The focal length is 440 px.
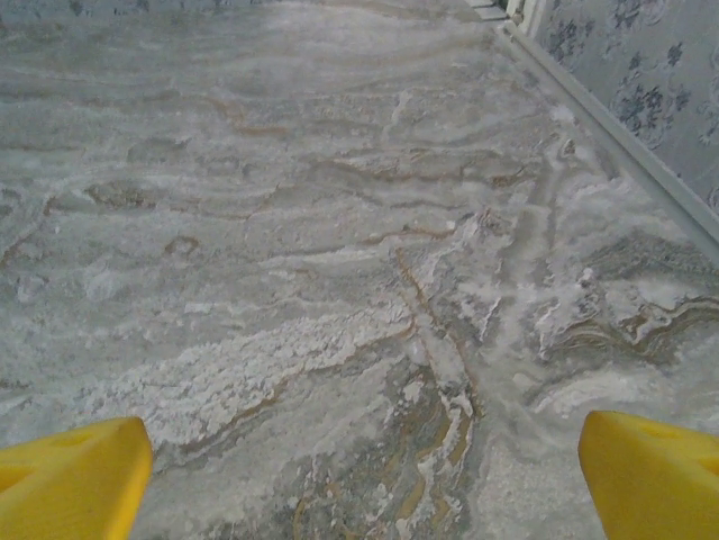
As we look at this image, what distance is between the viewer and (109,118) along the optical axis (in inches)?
10.21

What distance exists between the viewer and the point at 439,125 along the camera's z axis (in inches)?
10.24

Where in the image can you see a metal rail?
(612, 129)

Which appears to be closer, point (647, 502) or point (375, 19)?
point (647, 502)

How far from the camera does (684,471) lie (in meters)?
0.07

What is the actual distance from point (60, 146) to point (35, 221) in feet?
0.20

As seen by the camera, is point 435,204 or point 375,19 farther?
point 375,19

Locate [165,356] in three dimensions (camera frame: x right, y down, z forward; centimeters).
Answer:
(-7.4, 3.2, 16.4)

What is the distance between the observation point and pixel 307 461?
0.14 metres

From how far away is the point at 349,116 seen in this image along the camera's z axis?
26.4 centimetres

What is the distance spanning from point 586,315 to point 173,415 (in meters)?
0.16

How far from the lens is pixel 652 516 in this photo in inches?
2.89

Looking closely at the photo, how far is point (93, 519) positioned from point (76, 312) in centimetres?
12.2

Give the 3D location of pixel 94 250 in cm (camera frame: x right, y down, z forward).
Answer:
(-12.0, -0.9, 19.6)

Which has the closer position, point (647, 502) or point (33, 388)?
point (647, 502)

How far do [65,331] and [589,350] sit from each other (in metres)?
0.20

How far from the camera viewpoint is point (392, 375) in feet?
0.53

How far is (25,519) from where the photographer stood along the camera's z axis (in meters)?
0.06
